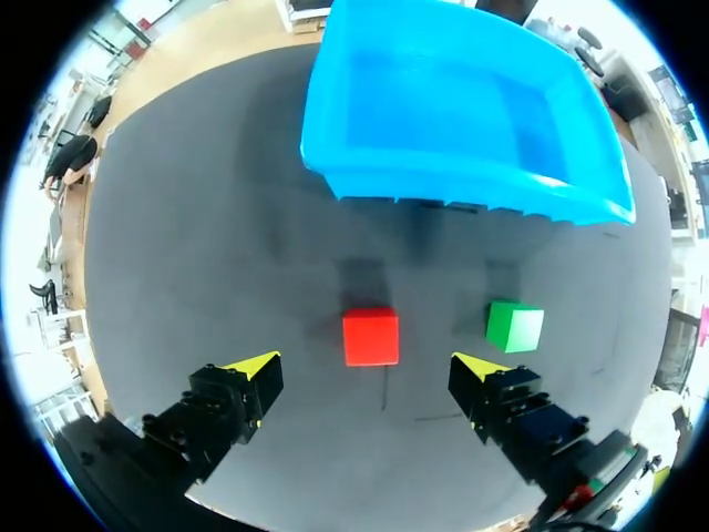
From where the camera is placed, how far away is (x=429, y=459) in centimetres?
15.3

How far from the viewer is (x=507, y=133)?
14.1cm

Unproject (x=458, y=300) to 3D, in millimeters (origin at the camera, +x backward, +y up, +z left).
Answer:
(-149, -20, -63)

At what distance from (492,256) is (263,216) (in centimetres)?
16.4

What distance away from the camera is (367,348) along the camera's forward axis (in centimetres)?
12.4

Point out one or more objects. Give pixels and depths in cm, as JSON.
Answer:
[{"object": "red cube", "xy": [370, 337], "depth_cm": 12.3}]

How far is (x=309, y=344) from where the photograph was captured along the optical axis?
0.151 m

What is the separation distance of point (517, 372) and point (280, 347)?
14.5cm

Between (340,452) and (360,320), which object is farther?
(340,452)

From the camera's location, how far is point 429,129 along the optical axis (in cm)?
14.2

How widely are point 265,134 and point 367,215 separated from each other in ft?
0.351

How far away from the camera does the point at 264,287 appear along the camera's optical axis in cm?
15.1

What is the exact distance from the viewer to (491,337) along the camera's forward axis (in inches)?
5.60

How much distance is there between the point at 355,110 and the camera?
5.53 inches

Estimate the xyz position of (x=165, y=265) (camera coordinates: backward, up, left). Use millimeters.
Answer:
(-152, 5, 178)

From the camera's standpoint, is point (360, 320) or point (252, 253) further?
point (252, 253)

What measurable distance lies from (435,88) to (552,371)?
26.8 cm
